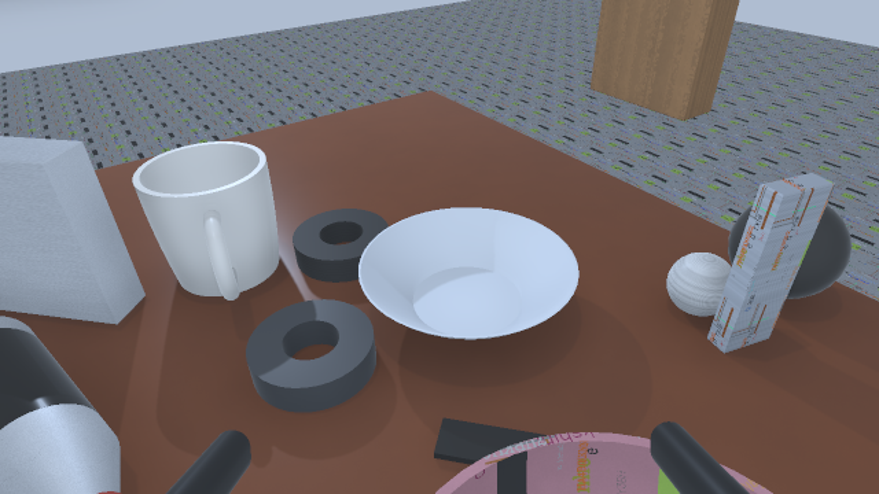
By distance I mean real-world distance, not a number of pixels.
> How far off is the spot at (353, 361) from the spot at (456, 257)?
~4.8 in
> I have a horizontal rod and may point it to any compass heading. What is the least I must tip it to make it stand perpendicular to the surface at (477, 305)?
~90°
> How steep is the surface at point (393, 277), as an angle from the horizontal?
~43°
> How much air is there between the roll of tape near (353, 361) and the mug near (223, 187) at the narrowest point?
~0.9 in
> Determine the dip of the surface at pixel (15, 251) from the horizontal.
~90°
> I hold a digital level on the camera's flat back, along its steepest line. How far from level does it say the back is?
~56°
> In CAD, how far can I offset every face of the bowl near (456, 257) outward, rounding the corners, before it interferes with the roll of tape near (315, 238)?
~0.6 in
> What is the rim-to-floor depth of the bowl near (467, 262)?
~1.2 in
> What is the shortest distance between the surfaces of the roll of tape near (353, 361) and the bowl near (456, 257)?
~0.4 in
